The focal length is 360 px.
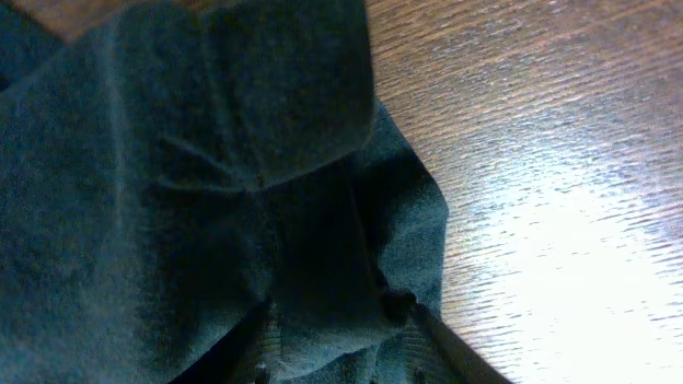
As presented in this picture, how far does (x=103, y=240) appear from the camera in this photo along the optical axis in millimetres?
101

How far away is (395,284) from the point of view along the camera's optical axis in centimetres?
10.3

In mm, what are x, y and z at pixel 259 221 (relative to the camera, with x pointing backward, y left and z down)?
(-98, 22, 8)

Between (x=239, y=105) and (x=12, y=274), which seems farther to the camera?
(x=12, y=274)

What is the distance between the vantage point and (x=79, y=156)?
9.5 centimetres

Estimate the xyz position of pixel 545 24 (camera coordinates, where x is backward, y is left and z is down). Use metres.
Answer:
(-0.080, -0.047, -0.038)

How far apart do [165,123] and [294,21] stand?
0.04m

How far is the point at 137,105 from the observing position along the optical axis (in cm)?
8.5

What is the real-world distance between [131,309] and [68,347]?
34mm

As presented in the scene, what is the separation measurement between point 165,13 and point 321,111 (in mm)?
42

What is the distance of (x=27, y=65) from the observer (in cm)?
9.2

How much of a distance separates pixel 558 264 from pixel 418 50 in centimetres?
7.6

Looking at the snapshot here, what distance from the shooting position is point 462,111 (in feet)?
0.30

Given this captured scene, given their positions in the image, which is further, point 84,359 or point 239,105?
point 84,359

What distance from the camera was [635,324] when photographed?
0.11 meters

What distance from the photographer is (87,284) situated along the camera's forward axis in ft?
0.35

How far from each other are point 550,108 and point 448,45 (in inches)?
1.20

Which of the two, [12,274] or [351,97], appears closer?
[351,97]

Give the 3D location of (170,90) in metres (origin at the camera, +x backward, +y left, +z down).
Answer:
(-0.083, 0.040, -0.024)

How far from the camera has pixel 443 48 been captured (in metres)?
0.09
